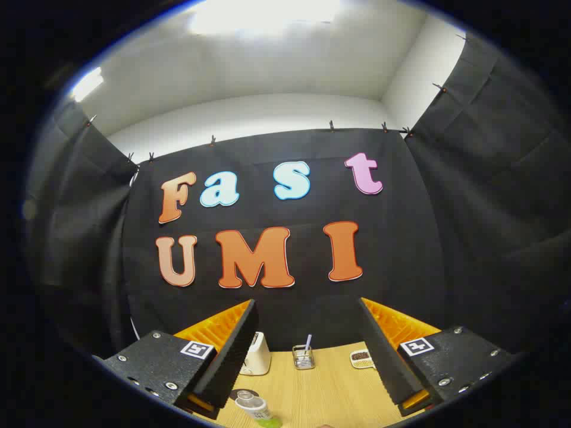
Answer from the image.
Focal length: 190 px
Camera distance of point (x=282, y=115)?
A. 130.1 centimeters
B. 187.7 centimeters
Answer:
B
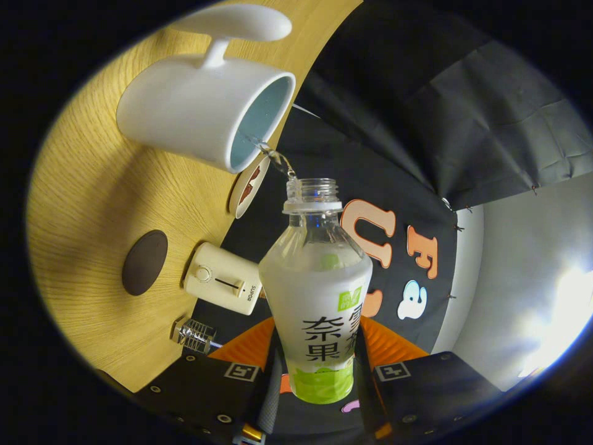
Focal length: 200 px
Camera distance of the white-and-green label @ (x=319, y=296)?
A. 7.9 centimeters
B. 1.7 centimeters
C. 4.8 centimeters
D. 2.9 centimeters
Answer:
A
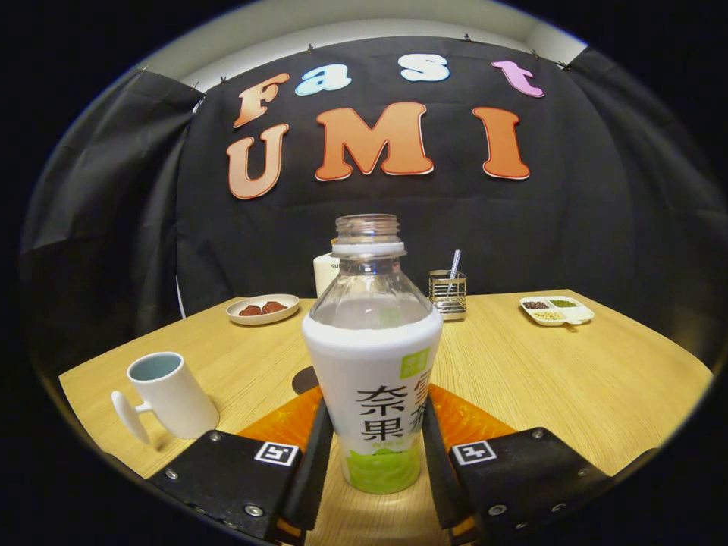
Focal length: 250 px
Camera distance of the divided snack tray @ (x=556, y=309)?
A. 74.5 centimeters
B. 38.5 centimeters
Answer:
B
